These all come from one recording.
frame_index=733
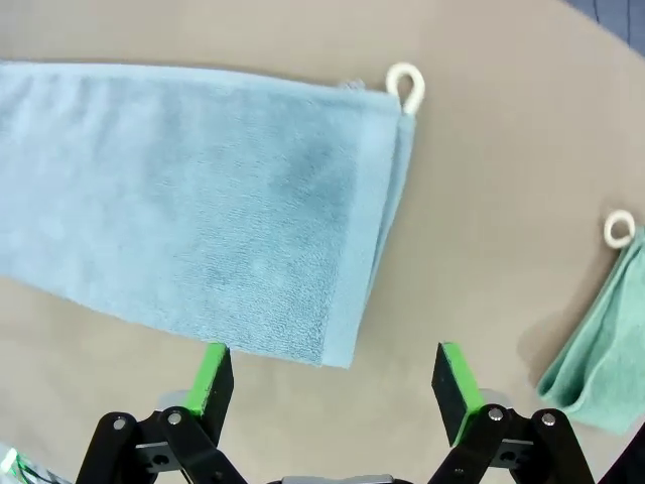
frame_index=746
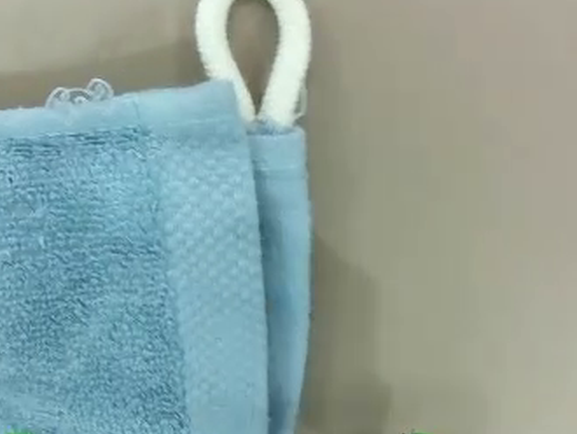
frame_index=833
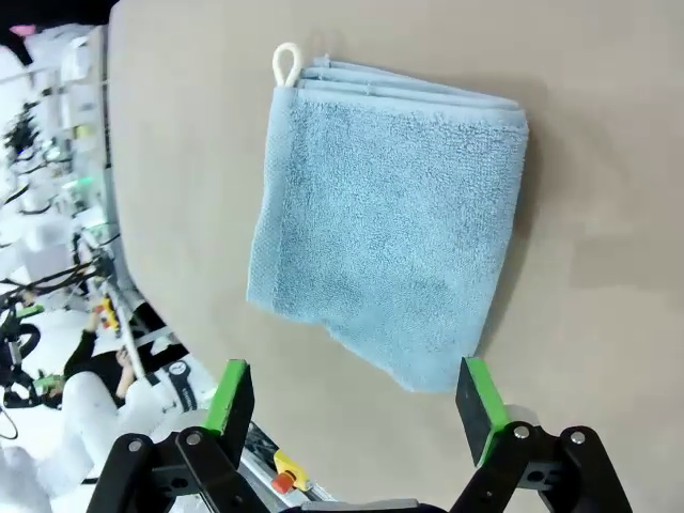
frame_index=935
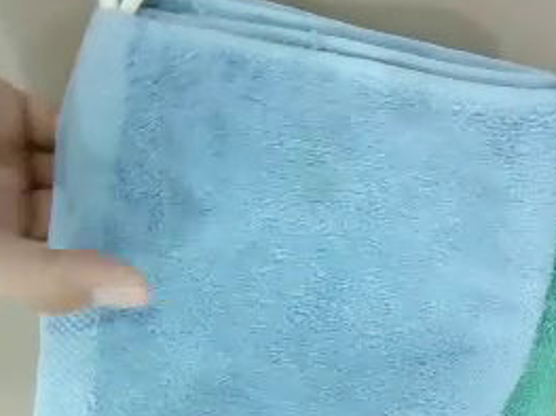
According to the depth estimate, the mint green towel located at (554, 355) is 26 cm from the camera.
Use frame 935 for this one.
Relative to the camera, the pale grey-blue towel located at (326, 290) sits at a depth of 27 cm.
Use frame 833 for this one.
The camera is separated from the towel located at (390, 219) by 21 cm.
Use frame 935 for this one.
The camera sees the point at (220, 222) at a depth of 27 cm.
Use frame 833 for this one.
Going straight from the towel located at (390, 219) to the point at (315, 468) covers 35 cm.
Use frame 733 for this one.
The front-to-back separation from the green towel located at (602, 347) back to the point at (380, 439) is 6 cm.
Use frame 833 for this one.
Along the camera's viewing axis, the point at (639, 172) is 13 cm out.
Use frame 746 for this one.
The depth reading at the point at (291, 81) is 12 cm.
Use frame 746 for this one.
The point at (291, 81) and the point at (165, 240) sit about 4 cm from each other.
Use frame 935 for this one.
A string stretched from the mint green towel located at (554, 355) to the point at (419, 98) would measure 10 cm.
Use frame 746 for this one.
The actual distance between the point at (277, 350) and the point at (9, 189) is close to 7 cm.
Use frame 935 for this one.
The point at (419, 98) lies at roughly 25 cm from the camera.
